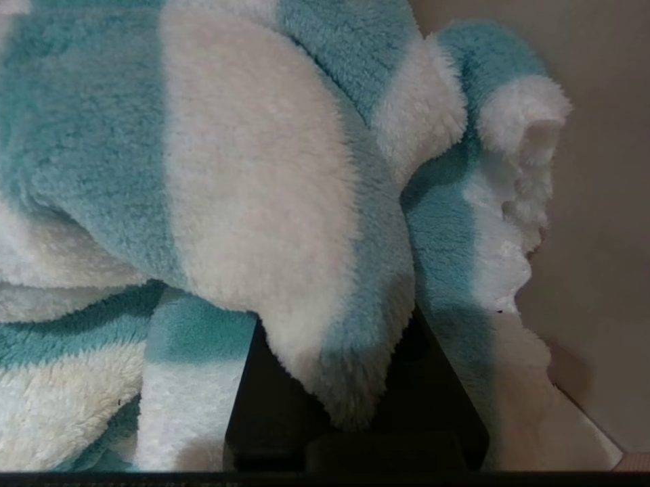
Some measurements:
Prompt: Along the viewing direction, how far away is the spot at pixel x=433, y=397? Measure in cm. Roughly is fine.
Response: 8 centimetres

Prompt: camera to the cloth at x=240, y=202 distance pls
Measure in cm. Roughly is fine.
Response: 8 centimetres

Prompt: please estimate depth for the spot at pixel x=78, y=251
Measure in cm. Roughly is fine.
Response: 8 centimetres

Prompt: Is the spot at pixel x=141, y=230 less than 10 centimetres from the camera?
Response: yes

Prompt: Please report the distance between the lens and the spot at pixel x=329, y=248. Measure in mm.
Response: 80 millimetres

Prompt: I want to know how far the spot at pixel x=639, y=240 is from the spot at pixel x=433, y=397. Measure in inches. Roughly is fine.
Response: 3 inches

